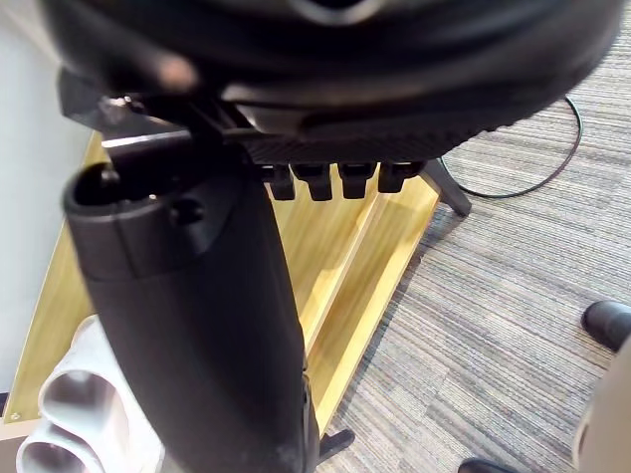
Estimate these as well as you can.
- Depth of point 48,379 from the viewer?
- 29.3 centimeters.
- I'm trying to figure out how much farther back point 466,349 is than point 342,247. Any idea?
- 14.5 centimeters.
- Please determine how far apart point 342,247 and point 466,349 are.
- 32.9 centimeters.
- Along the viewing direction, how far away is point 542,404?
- 44.3 centimeters.
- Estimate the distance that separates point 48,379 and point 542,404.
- 64.1 centimeters.
